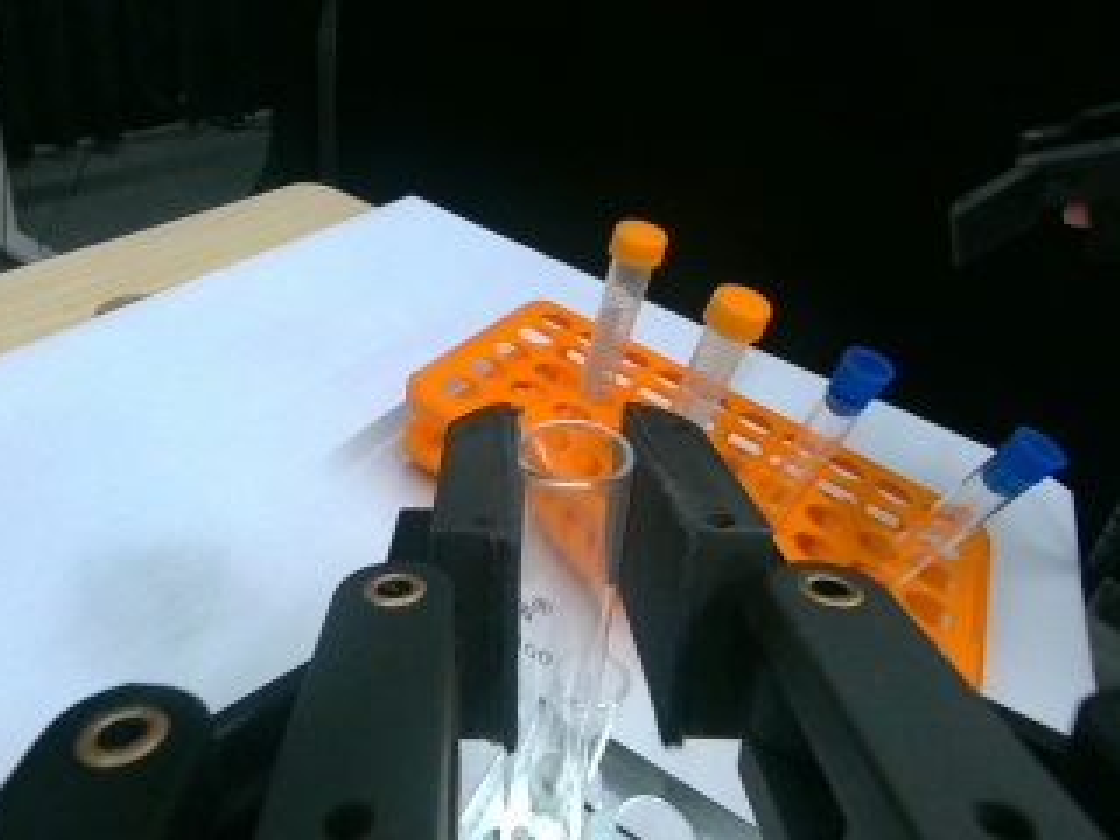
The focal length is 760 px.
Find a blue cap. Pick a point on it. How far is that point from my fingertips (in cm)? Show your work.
Where the fingertips would meet: pixel (562, 470), depth ≈ 11.4 cm
Blue cap: pixel (1030, 460), depth ≈ 23.6 cm
Forward = object depth - fingertip depth = 23.6 - 11.4 = 12.2 cm
Right of the fingertips ≈ 15.7 cm
Down from the fingertips ≈ 0.5 cm
Distance = √(forward² + right² + down²) = √(12.2² + 15.7² + 0.5²) = 19.9 cm
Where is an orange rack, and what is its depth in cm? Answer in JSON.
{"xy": [516, 365], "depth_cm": 35.5}
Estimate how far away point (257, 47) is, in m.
2.395
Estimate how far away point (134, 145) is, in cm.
215.6
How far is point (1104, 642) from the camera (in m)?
1.303
